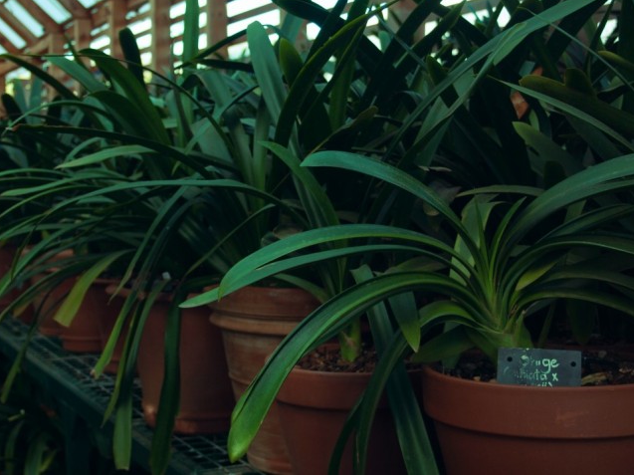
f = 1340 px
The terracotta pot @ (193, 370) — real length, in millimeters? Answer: I'd put the terracotta pot @ (193, 370) at 250 mm.
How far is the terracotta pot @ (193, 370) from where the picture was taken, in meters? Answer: Estimated at 2.343 m.
